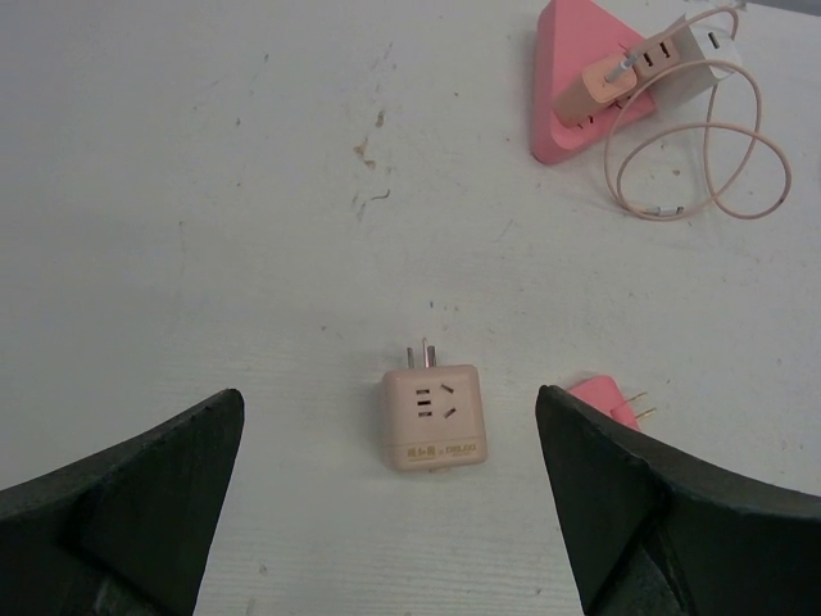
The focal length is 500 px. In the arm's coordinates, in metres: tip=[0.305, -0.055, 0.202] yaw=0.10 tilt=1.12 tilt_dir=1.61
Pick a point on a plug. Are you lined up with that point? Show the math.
Plug: at (434, 420)
Spot straight below the gripper: (363, 427)
Offset right in the picture: about 0.037 m
Offset up in the picture: about 0.002 m
Picture right, in the arm's axes = (cos(yaw), sin(yaw)) = (cos(0.10), sin(0.10)) = (0.995, 0.100)
Picture up, in the arm's axes = (-sin(yaw), cos(yaw)) = (-0.100, 0.995)
Move = offset right * picture right + offset up * picture up = 0.037 * (0.995, 0.100) + 0.002 * (-0.100, 0.995) = (0.037, 0.006) m
New position = tip + move = (0.305, -0.055) + (0.037, 0.006) = (0.342, -0.049) m
Length of the move = sqrt(0.037^2 + 0.006^2) = 0.037 m
Lined up (within 0.02 m)? 0.037 >= 0.02, so no
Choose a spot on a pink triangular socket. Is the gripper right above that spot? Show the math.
Pink triangular socket: at (577, 35)
Spot straight below the gripper: (363, 427)
Offset right in the picture: about 0.157 m
Offset up in the picture: about 0.299 m
Picture right, in the arm's axes = (cos(yaw), sin(yaw)) = (cos(0.10), sin(0.10)) = (0.995, 0.100)
Picture up, in the arm's axes = (-sin(yaw), cos(yaw)) = (-0.100, 0.995)
Move = offset right * picture right + offset up * picture up = 0.157 * (0.995, 0.100) + 0.299 * (-0.100, 0.995) = (0.126, 0.313) m
New position = tip + move = (0.305, -0.055) + (0.126, 0.313) = (0.431, 0.258) m
Length of the move = sqrt(0.126^2 + 0.313^2) = 0.337 m
Lined up (within 0.02 m)? 0.337 >= 0.02, so no
